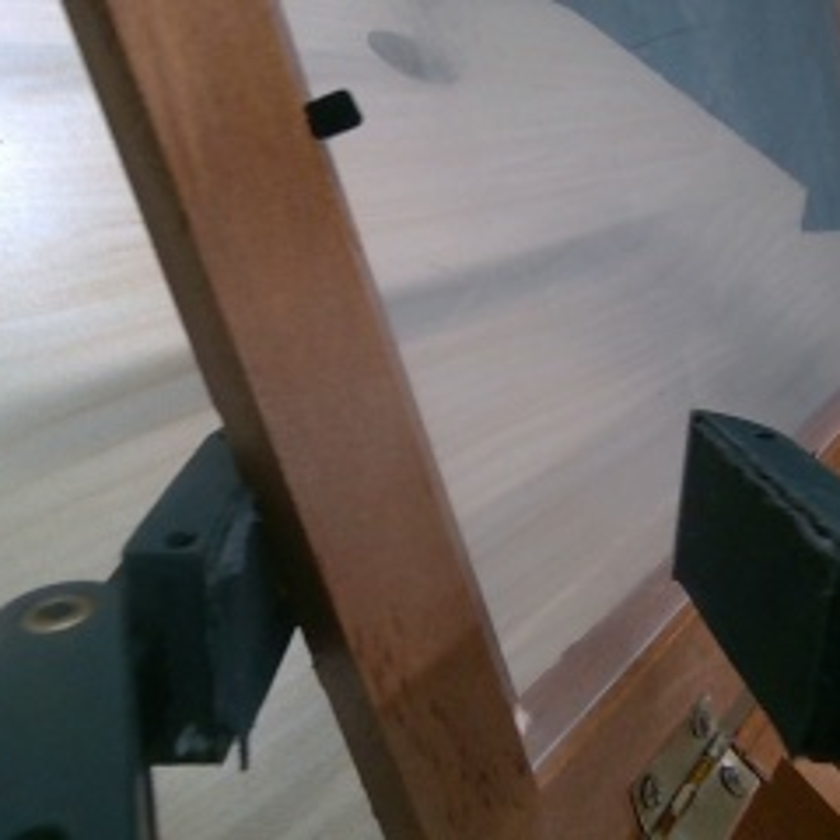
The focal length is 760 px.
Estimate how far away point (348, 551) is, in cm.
7.4
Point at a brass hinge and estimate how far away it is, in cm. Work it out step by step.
Location: (698, 785)
Edge pixels: (665, 743), (746, 803)
Apparent span = sqrt((746 - 665)^2 + (803 - 743)^2) = 101 px
True span: about 1.3 cm
Depth = focal length * true span / apparent span = 760 * 1.3 / 101 = 9.8 cm
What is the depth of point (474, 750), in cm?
8.1
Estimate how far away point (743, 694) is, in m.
0.113
